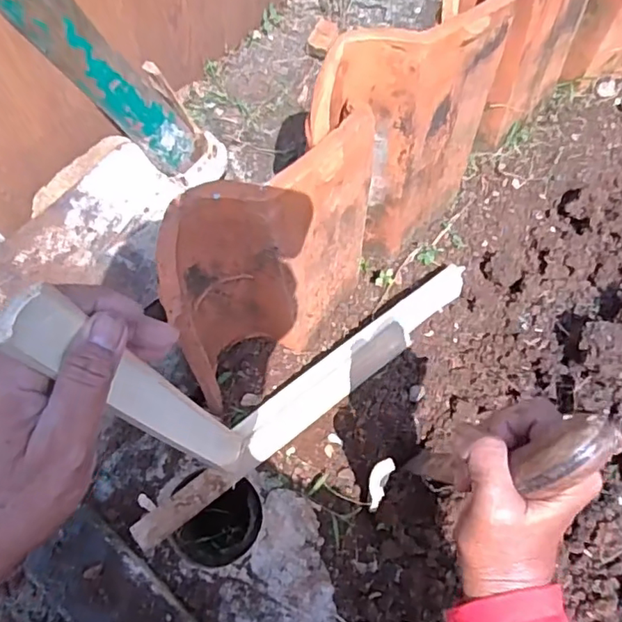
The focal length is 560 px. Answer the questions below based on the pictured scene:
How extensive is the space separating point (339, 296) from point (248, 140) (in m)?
0.281

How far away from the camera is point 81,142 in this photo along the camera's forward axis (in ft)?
2.176

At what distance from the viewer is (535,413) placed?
0.318 meters

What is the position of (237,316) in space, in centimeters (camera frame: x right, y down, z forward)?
(-7.3, 0.6, 55.0)

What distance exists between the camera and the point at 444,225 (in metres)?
0.678

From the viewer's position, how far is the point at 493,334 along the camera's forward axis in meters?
0.635

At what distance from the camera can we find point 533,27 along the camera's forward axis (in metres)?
0.565

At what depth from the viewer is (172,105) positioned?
50.7 centimetres

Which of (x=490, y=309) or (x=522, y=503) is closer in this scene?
(x=522, y=503)

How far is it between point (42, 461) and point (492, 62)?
51.4 cm

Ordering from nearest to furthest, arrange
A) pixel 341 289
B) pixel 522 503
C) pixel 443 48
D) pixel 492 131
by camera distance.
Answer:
1. pixel 522 503
2. pixel 443 48
3. pixel 341 289
4. pixel 492 131

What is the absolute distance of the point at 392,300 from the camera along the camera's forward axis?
63.4 cm

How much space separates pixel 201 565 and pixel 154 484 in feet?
0.298

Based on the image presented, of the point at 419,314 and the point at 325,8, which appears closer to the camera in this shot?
the point at 419,314

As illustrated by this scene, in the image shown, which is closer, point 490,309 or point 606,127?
point 490,309

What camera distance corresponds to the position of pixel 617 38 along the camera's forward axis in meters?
0.699

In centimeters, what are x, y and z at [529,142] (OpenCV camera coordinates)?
(27.4, -21.0, 72.5)

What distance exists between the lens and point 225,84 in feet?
2.547

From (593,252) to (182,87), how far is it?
0.564 meters

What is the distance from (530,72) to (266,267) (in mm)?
394

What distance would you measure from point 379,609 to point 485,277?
0.378 meters

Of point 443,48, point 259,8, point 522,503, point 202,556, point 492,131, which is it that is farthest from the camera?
point 259,8

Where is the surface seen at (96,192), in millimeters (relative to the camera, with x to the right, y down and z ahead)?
(-239, -131, 616)
